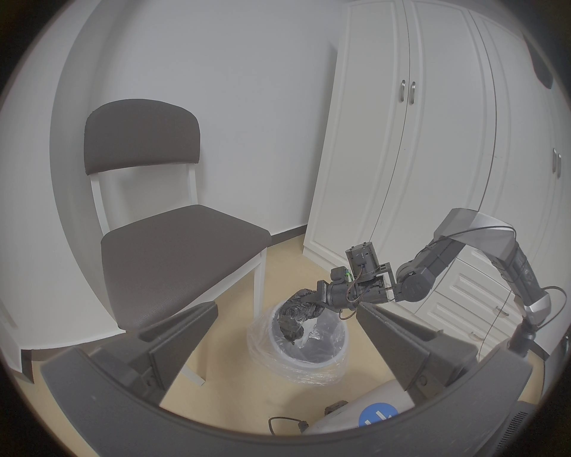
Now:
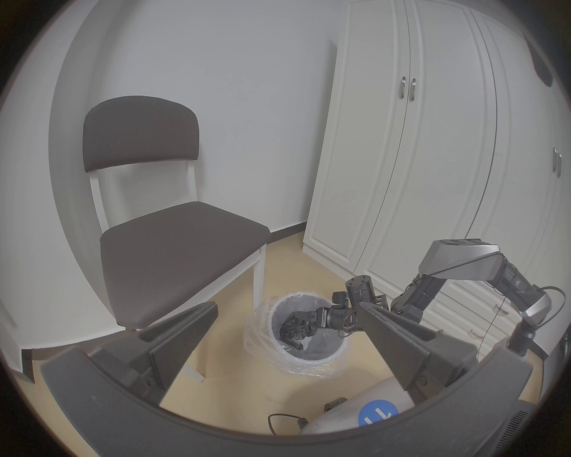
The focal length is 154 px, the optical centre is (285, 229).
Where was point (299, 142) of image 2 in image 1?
[299, 145]
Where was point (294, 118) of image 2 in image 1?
[294, 121]
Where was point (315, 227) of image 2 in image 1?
[315, 230]
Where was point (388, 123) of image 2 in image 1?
[388, 126]
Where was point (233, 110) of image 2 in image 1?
[233, 113]
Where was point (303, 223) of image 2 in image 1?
[303, 226]
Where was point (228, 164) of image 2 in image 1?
[229, 167]
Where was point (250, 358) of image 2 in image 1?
[251, 361]
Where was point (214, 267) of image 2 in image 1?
[215, 271]
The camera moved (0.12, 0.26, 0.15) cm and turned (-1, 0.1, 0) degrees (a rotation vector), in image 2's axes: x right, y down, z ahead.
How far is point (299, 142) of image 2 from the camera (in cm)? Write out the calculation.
In image 1: (299, 145)
Lens distortion: too large to triangulate
Depth by eye: about 93.3 cm
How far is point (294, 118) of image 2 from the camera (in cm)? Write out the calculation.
In image 1: (294, 121)
Lens distortion: too large to triangulate
Depth by eye: about 81.6 cm
